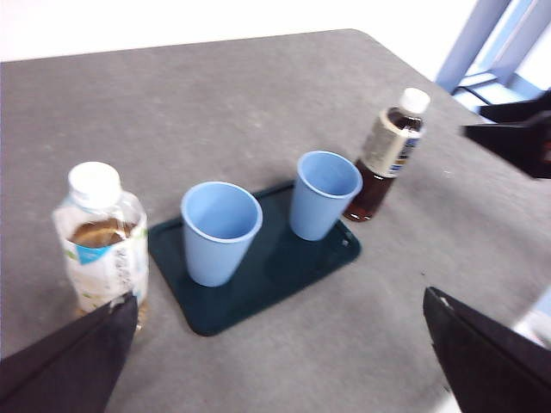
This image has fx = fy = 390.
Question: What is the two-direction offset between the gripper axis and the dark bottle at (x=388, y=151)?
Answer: 0.141 m to the right / 0.043 m down

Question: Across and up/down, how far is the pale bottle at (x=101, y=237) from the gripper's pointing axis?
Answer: 0.135 m to the left / 0.053 m down

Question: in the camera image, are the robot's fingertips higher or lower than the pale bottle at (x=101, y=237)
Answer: lower

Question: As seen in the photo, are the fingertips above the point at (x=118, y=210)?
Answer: no

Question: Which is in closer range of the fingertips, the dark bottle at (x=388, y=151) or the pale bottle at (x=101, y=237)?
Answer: the pale bottle

